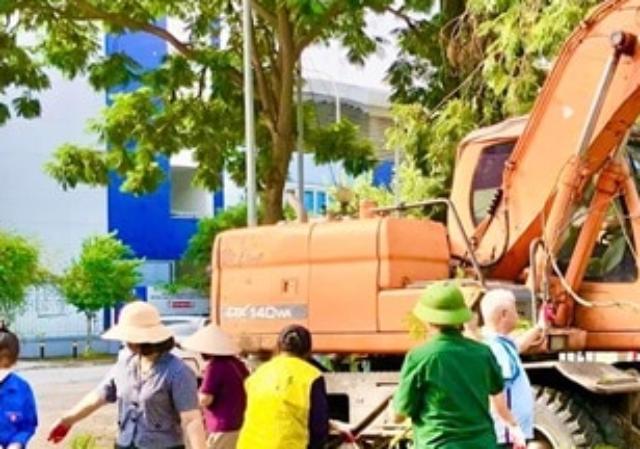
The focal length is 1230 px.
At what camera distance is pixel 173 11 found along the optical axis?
18.2 meters

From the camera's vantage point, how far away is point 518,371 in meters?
6.38

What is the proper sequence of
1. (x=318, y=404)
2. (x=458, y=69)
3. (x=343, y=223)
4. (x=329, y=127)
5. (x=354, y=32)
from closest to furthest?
(x=318, y=404) → (x=343, y=223) → (x=458, y=69) → (x=354, y=32) → (x=329, y=127)

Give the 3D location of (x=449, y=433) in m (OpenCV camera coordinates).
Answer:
(0.57, 0.91, 5.30)

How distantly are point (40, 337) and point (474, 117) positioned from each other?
24.1m

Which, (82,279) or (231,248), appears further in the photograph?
(82,279)

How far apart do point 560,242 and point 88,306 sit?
2675 cm

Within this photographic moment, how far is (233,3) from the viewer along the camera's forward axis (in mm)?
17782

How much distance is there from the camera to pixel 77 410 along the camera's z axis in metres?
6.47

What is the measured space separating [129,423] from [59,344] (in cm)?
2965

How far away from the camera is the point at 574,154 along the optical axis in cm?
808

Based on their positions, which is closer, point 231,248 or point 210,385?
point 210,385

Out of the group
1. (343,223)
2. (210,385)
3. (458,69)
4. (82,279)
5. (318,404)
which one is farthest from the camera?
(82,279)

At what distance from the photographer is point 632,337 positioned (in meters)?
8.24

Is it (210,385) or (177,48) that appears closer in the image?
(210,385)

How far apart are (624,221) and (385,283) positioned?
174cm

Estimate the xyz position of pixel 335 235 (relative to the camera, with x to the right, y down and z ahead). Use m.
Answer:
(0.12, 0.09, 9.09)

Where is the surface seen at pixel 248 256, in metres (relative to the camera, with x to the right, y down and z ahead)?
(-0.57, 0.26, 9.79)

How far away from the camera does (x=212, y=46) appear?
18498 millimetres

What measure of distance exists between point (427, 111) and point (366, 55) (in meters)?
2.77

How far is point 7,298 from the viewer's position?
3243cm

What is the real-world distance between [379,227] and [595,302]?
163 centimetres

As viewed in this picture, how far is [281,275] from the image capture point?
9458 millimetres
